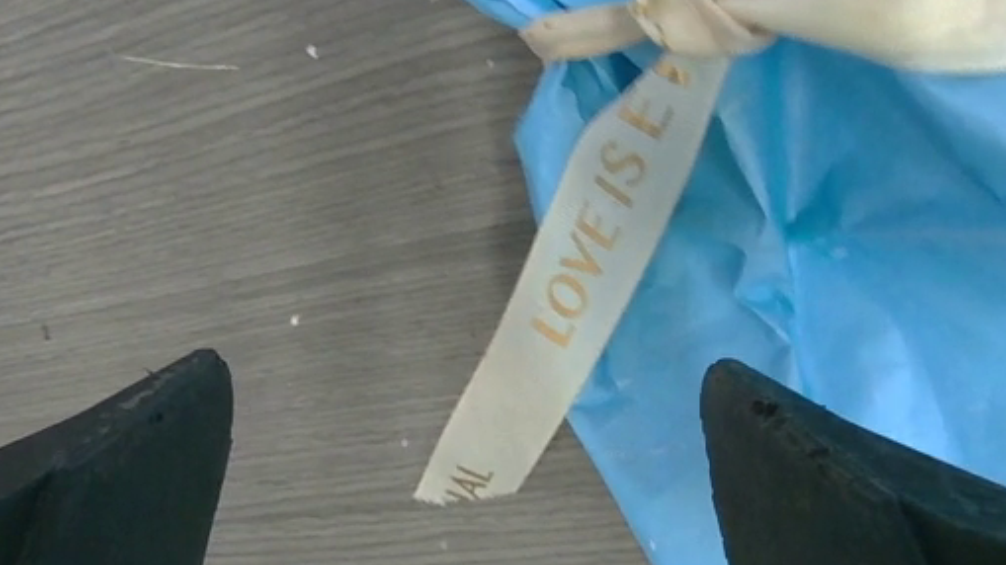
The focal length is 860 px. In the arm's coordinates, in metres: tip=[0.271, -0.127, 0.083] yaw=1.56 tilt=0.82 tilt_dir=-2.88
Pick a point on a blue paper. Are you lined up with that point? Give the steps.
Blue paper: pixel (923, 255)
Where the gripper would land if lowered straight down: (520, 335)
Offset right in the picture ≈ 0.078 m
Offset up in the picture ≈ 0.021 m
Picture right, in the arm's axes = (cos(yaw), sin(yaw)) = (cos(1.56), sin(1.56)) = (0.011, 1.000)
Picture up, in the arm's axes = (-sin(yaw), cos(yaw)) = (-1.000, 0.011)
Move = offset right * picture right + offset up * picture up = 0.078 * (0.011, 1.000) + 0.021 * (-1.000, 0.011) = (-0.020, 0.078) m
New position = tip + move = (0.271, -0.127) + (-0.020, 0.078) = (0.251, -0.049) m
Distance to move = sqrt((-0.020)^2 + 0.078^2) = 0.081 m
Lined up (within 0.02 m)? 0.081 >= 0.02, so no
